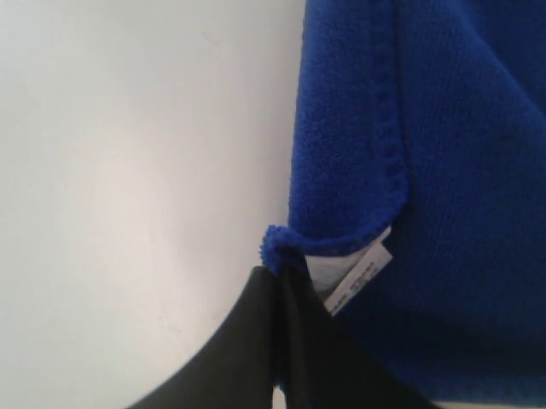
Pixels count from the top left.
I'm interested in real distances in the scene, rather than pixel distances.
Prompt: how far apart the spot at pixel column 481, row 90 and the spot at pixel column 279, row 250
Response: It comes to 0.076 metres.

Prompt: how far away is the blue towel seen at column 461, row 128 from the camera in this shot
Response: The blue towel seen at column 461, row 128 sits about 0.126 metres away.

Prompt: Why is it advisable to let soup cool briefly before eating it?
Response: Allowing soup to cool briefly helps to prevent burns to the mouth.

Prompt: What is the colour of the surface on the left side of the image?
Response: Pale grey or off-white

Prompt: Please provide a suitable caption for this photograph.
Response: A folded piece of blue fabric with a small label rests on a pale surface.

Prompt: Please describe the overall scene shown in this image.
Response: A soft blue cloth with a stitched hem lies on a plain, light-coloured surface and fills much of the right side of the view. A small whitish tag is visible near a folded corner of the cloth. A dark shape, possibly part of a gripper or its shadow, extends upward from the bottom edge.

